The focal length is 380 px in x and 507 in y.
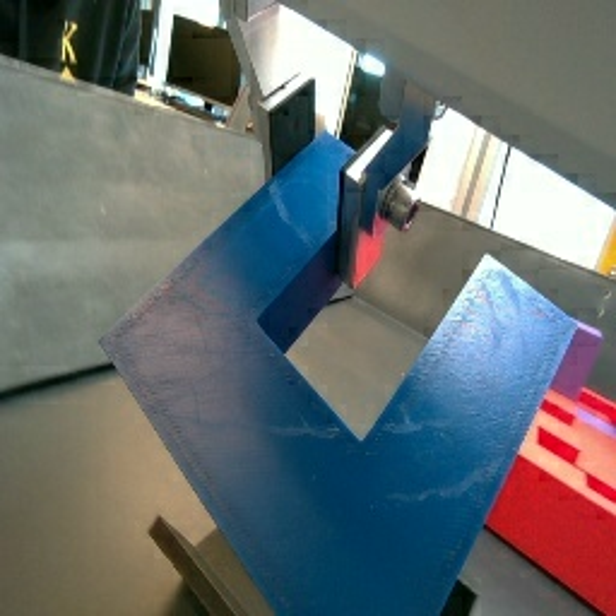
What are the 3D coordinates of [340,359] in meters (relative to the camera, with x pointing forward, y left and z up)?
(0.436, -0.046, -0.045)

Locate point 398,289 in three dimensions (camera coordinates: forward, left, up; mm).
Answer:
(607, -157, 21)

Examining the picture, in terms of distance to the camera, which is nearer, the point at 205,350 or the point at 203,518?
the point at 205,350

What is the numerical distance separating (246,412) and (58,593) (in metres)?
0.14

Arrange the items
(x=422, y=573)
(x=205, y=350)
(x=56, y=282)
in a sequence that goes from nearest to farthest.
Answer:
(x=422, y=573), (x=205, y=350), (x=56, y=282)

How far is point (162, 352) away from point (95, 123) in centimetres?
32.3

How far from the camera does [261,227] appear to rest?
0.12 meters

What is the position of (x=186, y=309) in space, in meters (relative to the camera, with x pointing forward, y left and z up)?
(0.111, 0.034, 0.000)

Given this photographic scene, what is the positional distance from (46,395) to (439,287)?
50.8 cm

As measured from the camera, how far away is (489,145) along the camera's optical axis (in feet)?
2.03

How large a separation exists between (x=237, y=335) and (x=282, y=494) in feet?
0.12

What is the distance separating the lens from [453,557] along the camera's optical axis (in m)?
0.08

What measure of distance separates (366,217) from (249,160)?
0.44 metres

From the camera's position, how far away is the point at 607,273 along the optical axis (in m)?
0.51

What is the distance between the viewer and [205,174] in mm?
446

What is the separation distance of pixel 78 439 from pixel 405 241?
50.2 cm

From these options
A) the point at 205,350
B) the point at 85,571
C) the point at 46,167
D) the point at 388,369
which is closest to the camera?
the point at 205,350

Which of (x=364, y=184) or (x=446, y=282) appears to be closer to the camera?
(x=364, y=184)

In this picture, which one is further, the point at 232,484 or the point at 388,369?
the point at 388,369

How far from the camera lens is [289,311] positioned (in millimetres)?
123

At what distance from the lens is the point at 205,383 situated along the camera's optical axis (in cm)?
10.1

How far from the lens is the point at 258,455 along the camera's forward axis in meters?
0.09

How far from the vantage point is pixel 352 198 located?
113 mm
